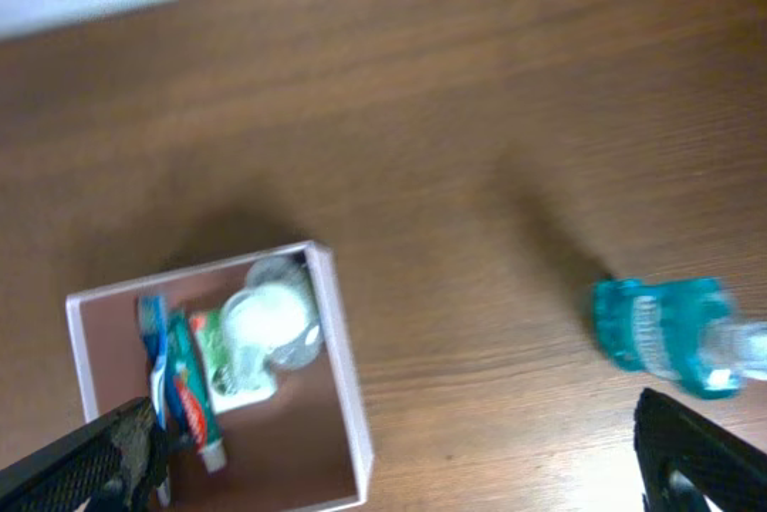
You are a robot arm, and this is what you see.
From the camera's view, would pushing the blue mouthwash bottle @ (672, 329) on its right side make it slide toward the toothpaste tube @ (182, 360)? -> yes
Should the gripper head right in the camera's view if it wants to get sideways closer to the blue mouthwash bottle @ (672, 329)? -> yes
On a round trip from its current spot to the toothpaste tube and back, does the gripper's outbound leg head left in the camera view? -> yes
